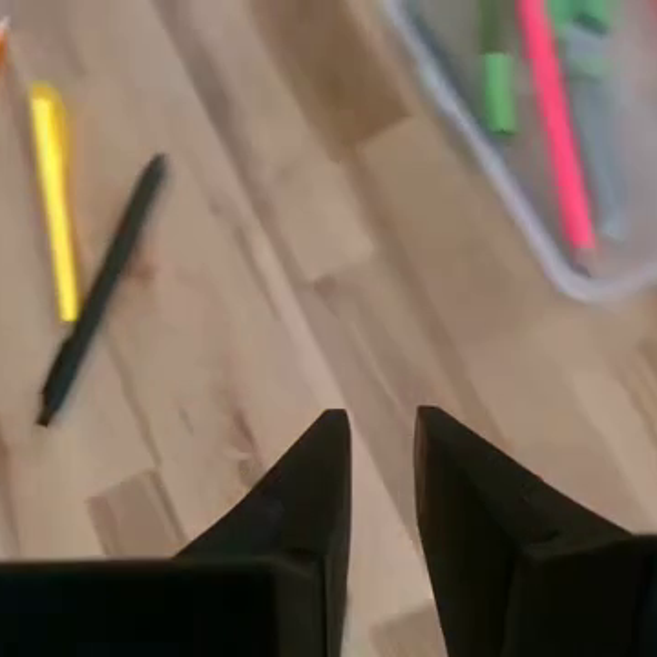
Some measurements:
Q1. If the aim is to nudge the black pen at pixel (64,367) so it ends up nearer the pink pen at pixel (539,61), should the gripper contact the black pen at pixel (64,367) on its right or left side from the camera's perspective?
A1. left

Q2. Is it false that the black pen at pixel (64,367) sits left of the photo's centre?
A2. no

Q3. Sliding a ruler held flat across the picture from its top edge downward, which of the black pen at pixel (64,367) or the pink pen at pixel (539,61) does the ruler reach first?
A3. the pink pen

